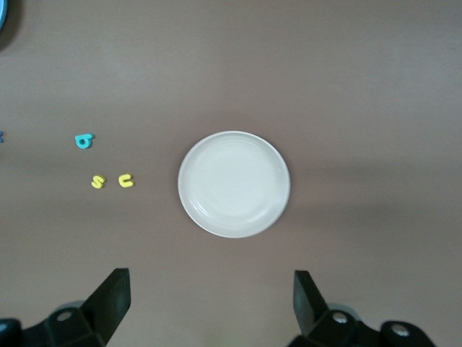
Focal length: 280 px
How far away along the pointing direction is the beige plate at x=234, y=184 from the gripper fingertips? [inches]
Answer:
Around 14 inches forward.
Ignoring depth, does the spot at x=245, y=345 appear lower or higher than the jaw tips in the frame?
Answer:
The spot at x=245, y=345 is lower in the frame.
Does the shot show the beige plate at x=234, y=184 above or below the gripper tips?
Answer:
In the shot, the beige plate at x=234, y=184 is above the gripper tips.
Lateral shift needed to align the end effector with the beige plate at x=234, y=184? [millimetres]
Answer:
Estimate: 17 millimetres right.
